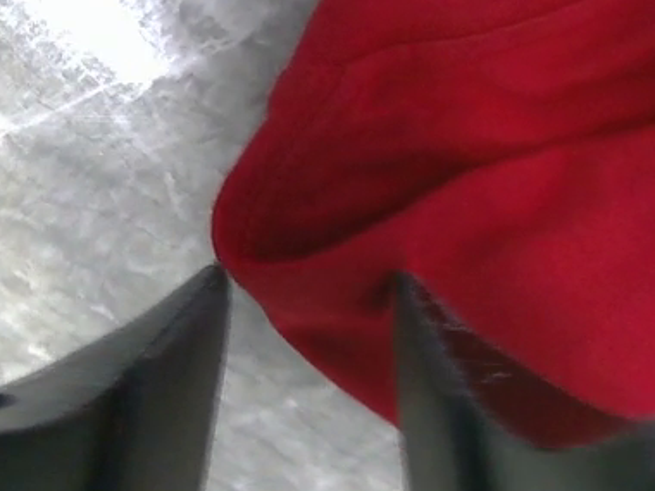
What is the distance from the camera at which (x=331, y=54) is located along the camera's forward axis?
0.434ft

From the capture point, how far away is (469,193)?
0.150 meters

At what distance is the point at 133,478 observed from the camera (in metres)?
0.078

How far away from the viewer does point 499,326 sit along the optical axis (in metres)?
0.166

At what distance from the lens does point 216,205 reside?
14.7 centimetres

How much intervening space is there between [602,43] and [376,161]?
2.12 inches

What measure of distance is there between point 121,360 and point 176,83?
70 millimetres

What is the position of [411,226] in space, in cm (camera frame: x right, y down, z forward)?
(1.9, -0.4, 15.0)

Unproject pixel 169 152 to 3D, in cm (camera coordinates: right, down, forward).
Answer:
(-3.5, -2.1, 14.9)

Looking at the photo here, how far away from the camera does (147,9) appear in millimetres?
134

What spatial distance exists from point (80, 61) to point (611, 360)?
14.7 cm

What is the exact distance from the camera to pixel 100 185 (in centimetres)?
15.2

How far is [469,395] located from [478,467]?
0.030 m

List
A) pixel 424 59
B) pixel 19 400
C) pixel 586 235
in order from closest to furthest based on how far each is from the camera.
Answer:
pixel 19 400 → pixel 424 59 → pixel 586 235

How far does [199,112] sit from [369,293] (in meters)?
0.056

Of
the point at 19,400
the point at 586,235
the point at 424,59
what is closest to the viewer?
the point at 19,400

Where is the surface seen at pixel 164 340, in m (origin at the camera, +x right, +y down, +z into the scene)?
(-0.024, 0.014, 0.100)

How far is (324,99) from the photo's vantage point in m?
0.136

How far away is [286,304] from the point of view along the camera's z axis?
0.512 feet

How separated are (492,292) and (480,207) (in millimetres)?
23

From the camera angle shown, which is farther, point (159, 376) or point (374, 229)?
point (374, 229)

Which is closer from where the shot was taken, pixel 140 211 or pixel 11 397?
pixel 11 397

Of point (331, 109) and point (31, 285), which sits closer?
point (331, 109)
